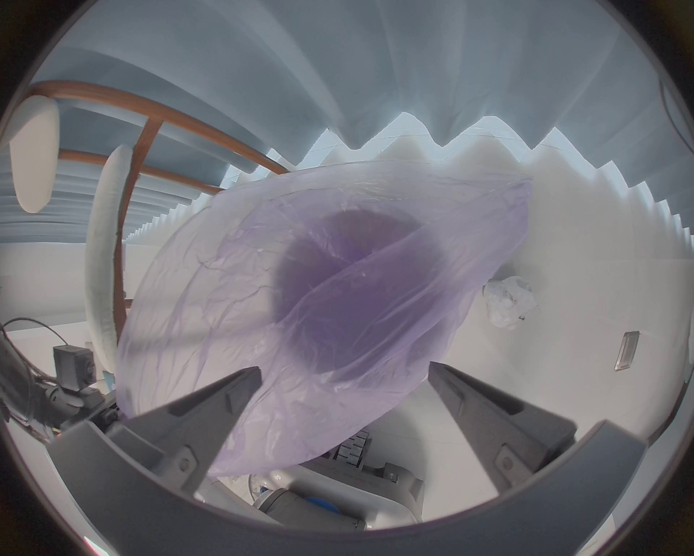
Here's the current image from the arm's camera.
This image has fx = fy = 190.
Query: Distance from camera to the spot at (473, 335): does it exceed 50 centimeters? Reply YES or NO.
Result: NO
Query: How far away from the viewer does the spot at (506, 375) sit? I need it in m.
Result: 0.311 meters
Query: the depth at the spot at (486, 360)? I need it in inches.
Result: 13.3 inches
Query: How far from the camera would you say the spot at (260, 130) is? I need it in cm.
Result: 31.6 centimeters
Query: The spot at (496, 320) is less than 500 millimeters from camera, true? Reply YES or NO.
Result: YES
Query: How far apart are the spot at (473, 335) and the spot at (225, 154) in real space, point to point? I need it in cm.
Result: 68.2 centimeters
